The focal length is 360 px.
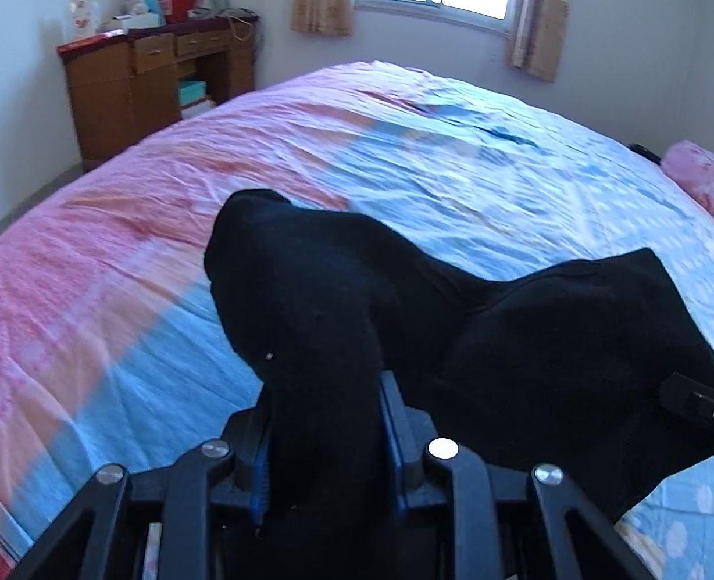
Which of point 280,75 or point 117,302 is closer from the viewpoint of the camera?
point 117,302

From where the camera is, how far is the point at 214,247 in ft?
0.43

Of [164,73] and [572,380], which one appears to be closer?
[572,380]

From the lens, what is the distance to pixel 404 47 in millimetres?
1792

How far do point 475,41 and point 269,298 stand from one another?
2.25 metres

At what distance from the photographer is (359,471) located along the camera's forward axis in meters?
0.08

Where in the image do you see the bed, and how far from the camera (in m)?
(457,168), 0.466 m

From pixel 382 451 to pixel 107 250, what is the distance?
10.29 inches

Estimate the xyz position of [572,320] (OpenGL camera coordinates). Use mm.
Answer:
(109, -15, -156)

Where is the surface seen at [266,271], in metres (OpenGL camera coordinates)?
(-0.029, 0.006, -0.114)

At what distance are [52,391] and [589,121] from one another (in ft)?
8.21

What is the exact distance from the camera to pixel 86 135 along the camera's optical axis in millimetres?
1362

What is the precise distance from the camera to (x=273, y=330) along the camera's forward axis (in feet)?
0.34

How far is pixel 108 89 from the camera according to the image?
45.98 inches

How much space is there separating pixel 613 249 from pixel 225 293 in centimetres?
47.5

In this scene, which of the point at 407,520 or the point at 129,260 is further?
the point at 129,260

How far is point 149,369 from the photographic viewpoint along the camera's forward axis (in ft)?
0.56

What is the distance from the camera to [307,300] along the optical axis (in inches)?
4.25

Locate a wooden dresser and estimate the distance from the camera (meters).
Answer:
(149, 81), 1.231 meters

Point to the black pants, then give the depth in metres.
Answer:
[544, 354], 0.147 metres
